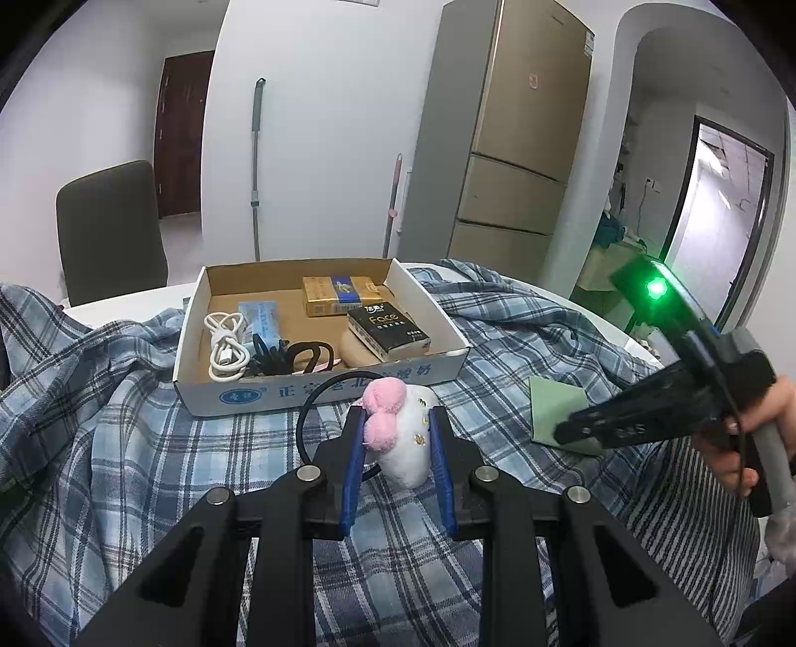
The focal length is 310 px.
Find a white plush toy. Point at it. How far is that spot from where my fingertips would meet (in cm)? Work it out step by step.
Where the fingertips would meet: pixel (397, 415), depth ≈ 13.1 cm
White plush toy: pixel (396, 425), depth ≈ 11.4 cm
Ahead = object depth − fingertip depth = 11.4 − 13.1 = -1.7 cm
Right of the fingertips ≈ 0.0 cm
Down from the fingertips ≈ 0.0 cm
Straight-line distance = √(ahead² + right² + down²) = √((-1.7)² + 0.0² + 0.0²) = 1.7 cm
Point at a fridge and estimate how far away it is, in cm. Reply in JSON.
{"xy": [507, 88], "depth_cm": 72.7}
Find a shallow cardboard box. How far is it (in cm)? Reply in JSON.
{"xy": [222, 286], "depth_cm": 31.3}
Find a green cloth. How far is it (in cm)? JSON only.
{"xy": [553, 400], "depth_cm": 27.3}
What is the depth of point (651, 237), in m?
1.685
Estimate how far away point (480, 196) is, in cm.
97.1
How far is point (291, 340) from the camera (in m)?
0.285
